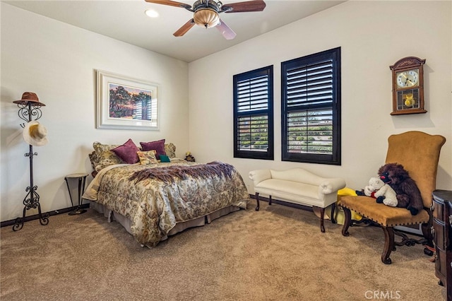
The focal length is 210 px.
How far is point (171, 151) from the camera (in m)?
4.523
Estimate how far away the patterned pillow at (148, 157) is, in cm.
374.0
